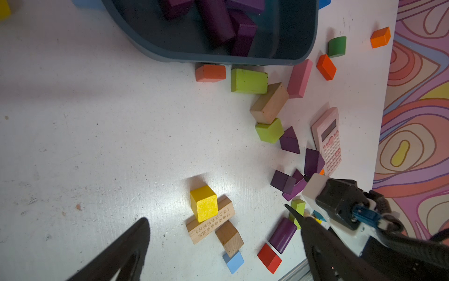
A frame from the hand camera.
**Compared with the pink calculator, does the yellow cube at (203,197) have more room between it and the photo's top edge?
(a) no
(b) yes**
b

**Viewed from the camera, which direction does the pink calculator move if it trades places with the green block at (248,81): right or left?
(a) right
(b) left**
b

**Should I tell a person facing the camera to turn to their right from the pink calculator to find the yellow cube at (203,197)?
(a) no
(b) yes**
b

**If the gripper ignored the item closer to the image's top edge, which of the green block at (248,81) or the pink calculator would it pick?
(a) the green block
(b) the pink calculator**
b

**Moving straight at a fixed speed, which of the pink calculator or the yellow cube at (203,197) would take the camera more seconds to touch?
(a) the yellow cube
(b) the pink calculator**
b

